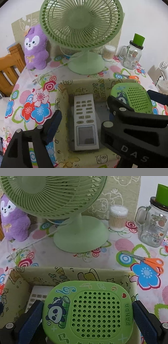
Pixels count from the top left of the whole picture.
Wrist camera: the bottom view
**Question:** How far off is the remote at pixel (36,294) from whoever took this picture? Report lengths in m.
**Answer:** 0.174 metres.

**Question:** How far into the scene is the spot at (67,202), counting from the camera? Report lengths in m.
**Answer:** 0.168 metres.

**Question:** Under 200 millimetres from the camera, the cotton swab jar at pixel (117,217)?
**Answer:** No.

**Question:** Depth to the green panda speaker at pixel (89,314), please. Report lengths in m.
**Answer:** 0.098 metres.

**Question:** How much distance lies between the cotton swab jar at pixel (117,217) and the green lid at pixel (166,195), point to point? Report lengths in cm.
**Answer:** 16.3 centimetres.

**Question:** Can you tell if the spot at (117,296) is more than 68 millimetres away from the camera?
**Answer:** Yes.

